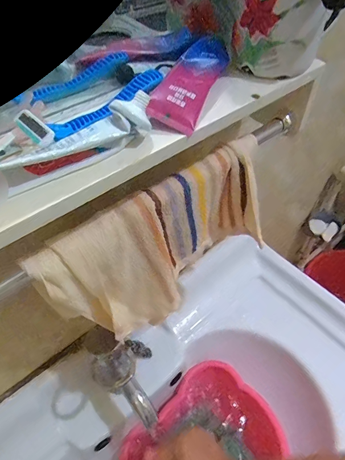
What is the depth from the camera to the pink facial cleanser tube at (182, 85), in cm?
31.6
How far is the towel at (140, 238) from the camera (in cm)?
38.6
